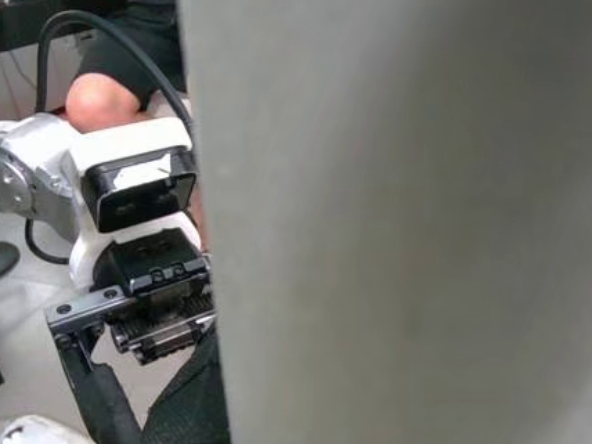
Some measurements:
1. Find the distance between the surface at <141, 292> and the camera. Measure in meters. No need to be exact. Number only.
0.25
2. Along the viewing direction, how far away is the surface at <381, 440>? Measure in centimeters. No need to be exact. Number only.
6
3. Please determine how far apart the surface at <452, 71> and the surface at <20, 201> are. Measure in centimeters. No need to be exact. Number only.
32
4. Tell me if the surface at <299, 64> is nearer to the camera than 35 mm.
no
